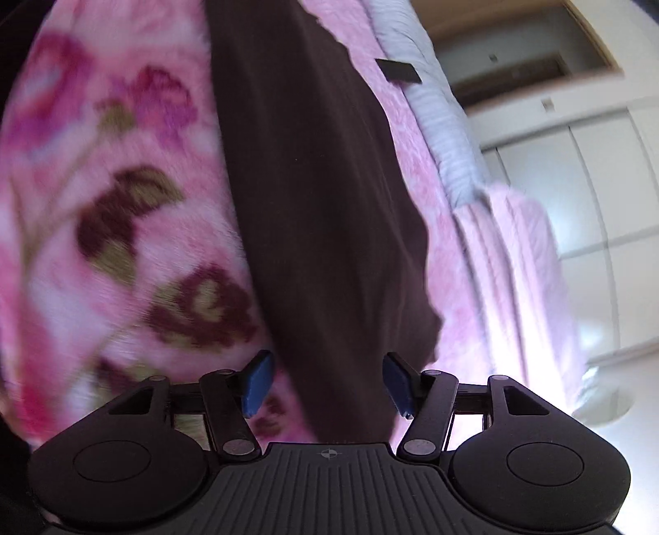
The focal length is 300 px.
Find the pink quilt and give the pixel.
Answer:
(412, 164)

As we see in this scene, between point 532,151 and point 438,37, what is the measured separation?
1.104 metres

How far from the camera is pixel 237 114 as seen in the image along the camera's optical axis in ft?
0.649

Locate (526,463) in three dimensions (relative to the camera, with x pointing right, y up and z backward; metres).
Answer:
(0.041, -0.036, -0.046)

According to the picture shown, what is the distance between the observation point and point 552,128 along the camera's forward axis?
1.560 m

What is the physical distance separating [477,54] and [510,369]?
337.2 centimetres

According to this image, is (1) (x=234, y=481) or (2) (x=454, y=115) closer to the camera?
(1) (x=234, y=481)

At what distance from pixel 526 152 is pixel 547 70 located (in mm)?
1513

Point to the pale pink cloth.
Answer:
(515, 254)

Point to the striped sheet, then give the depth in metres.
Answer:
(445, 135), 0.707 metres

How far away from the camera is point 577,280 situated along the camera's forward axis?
1593 millimetres

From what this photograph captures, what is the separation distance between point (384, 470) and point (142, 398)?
0.226ft

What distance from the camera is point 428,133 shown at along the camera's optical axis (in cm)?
71.1

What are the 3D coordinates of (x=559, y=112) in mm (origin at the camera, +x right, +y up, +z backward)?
(1683, 1259, -1480)

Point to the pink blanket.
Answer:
(103, 185)

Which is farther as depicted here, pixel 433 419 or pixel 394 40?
pixel 394 40

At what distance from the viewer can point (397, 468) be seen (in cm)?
5.1

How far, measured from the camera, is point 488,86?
237.9cm

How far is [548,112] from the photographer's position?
1.530m

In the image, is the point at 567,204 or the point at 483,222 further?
the point at 567,204

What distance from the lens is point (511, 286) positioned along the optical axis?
25.53 inches
